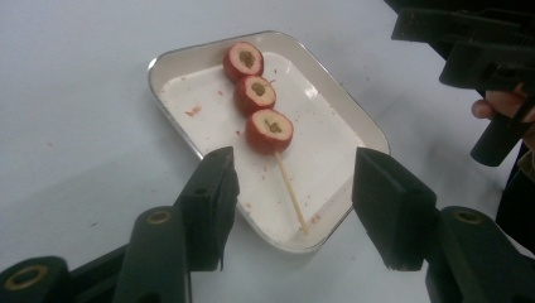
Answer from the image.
1. Turn the image a quarter turn counterclockwise. Which of the thin wooden stick located at 278,154 or the red fruit located at 244,58 would then be further right?
the thin wooden stick
2. Ranked by vertical place in the image, with rank 1 nearest the top edge, which of the thin wooden stick located at 278,154 or the red fruit located at 244,58 has the higher-numbered rank?
the thin wooden stick
